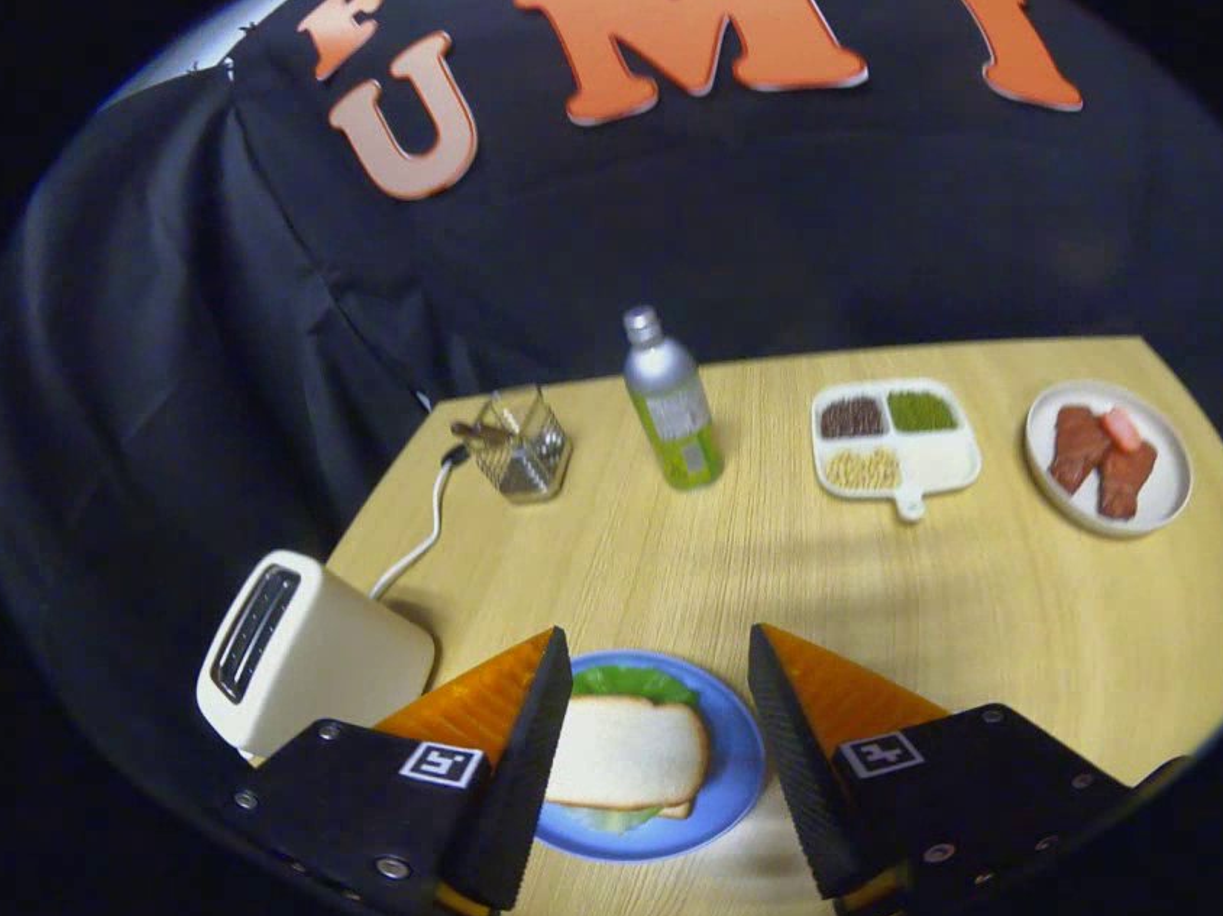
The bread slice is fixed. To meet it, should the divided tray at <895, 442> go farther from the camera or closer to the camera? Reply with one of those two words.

closer

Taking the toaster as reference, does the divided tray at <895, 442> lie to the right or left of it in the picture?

right

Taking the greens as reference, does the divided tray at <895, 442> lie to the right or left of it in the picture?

right

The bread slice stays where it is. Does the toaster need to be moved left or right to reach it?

right

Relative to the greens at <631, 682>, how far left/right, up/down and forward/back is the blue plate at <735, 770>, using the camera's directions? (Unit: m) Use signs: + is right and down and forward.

0.07, 0.04, -0.07

